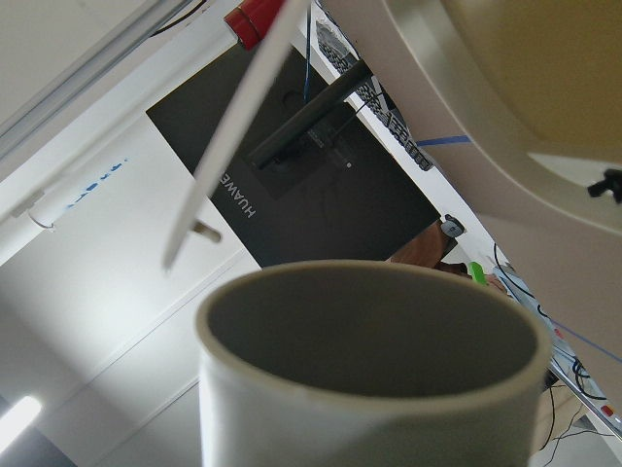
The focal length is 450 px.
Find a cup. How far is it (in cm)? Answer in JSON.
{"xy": [369, 390], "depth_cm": 14.9}
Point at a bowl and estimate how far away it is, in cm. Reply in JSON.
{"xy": [457, 117], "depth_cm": 18.3}
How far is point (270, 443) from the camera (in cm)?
8.3
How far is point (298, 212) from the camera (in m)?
0.83
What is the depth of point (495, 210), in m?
0.66
